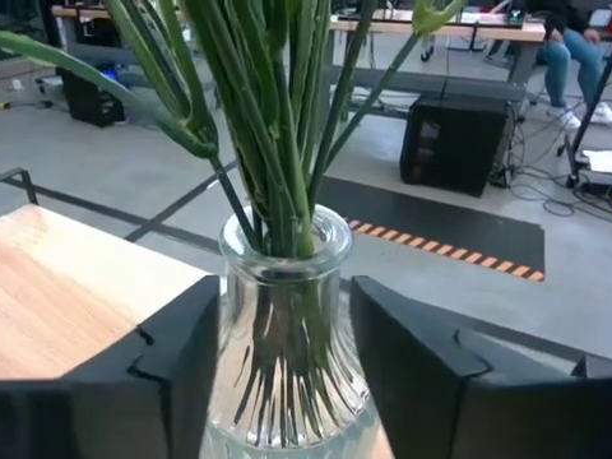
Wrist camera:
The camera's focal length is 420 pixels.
**how far is the hand from the vase at the finger tips
Tell me briefly.**
It measures 2.8cm.

